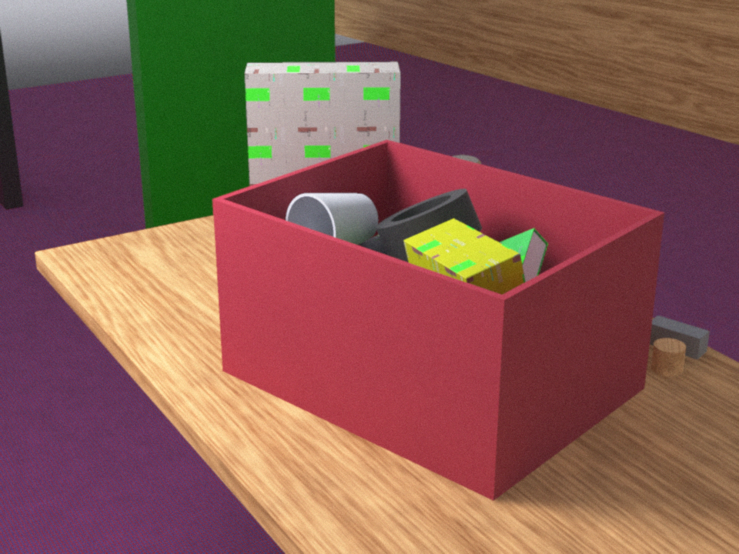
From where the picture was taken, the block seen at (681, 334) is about 1.41 meters away.
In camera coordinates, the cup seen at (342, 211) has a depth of 1.30 meters.
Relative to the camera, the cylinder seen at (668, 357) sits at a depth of 1.36 meters.
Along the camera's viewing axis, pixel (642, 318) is 1.28 meters out.
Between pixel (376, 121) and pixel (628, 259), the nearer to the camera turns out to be pixel (628, 259).
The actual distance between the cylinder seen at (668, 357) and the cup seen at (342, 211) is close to 0.42 meters.
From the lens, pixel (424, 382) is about 1.15 meters away.
